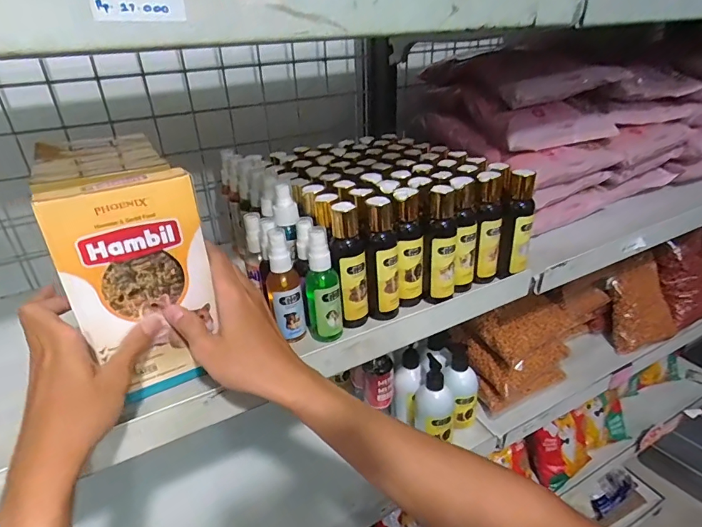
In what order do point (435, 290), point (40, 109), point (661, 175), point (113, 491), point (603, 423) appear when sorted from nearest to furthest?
point (435, 290) < point (40, 109) < point (113, 491) < point (661, 175) < point (603, 423)

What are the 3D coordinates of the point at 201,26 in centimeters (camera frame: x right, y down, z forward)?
(-9.2, -14.5, 26.5)

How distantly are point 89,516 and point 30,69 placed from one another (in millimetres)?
571

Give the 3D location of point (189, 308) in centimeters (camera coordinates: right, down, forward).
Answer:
(-14.2, 4.0, 38.3)

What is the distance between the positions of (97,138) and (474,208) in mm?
491

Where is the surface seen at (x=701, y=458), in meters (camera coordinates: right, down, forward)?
(1.225, 0.682, 1.516)

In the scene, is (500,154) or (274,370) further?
(500,154)

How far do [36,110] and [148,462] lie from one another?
0.496 metres

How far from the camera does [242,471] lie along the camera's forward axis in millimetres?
637

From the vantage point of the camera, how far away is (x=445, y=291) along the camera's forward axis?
490 mm

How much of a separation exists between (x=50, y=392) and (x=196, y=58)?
471 millimetres

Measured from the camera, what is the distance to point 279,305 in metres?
0.430

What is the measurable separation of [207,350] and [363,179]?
0.873 feet

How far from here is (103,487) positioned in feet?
1.974

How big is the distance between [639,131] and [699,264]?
1.314 feet

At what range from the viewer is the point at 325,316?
43.1cm

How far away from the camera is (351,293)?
44.7cm

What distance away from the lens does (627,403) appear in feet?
3.923

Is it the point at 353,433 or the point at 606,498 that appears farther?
the point at 606,498

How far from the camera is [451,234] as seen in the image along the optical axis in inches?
18.34

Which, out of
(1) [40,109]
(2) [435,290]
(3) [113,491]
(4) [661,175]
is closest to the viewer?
(2) [435,290]

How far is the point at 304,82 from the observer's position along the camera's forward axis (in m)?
0.669

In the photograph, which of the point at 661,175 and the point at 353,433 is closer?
the point at 353,433
